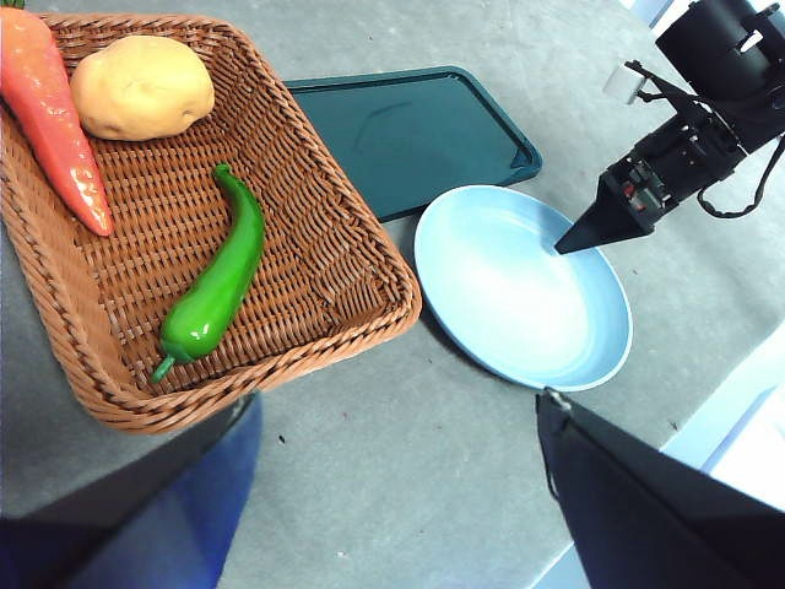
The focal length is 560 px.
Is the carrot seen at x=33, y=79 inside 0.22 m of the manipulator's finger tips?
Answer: No
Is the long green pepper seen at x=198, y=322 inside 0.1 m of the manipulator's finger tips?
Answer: No
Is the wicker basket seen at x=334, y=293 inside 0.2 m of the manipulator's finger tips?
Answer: No
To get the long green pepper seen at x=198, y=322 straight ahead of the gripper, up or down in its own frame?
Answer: Down
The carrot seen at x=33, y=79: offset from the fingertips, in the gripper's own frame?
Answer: 0.216 m to the left, 0.076 m up, 0.236 m forward
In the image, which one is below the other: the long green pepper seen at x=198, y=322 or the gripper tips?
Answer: The gripper tips
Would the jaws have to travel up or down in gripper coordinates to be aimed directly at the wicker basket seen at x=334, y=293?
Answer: Down
